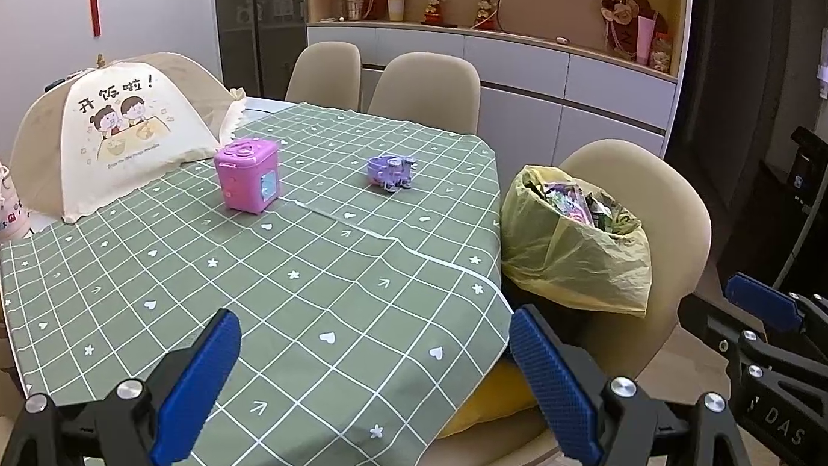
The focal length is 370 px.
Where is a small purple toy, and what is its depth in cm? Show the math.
Pixel: (390, 171)
Edge pixels: (366, 167), (412, 177)
Span in the image = sqrt((412 - 366)^2 + (177 - 167)^2) = 47 px
Real span ≈ 8.1 cm
Depth = focal length * real span / span in the image = 370 * 8.1 / 47 = 63.8 cm
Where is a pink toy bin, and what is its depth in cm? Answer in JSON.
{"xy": [246, 177], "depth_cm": 49.8}
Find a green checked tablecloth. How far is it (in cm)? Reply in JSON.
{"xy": [269, 290], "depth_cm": 41.0}
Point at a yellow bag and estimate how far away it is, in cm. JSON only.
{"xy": [570, 254], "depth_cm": 41.9}
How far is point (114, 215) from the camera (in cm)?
54.1
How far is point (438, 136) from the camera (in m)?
0.818
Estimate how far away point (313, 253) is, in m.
0.467
